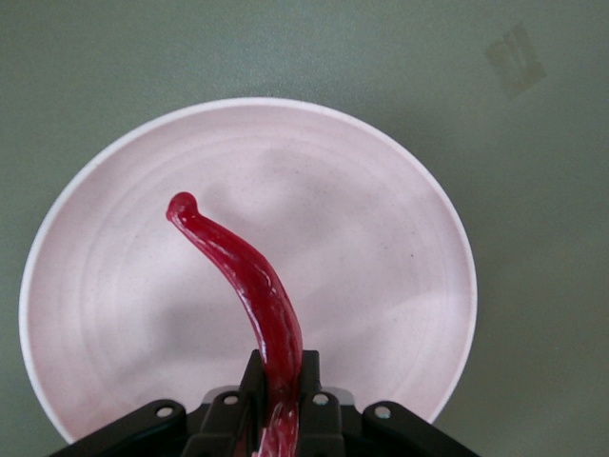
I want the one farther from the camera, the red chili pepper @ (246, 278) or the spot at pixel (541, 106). The spot at pixel (541, 106).
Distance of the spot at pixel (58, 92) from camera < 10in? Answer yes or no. Yes.
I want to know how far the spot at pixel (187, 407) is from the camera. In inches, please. 7.3in.
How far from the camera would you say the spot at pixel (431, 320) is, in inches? 7.3in.
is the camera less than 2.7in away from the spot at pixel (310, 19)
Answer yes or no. No.
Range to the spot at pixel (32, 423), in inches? 7.1in.
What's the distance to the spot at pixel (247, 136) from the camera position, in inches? 6.2in.
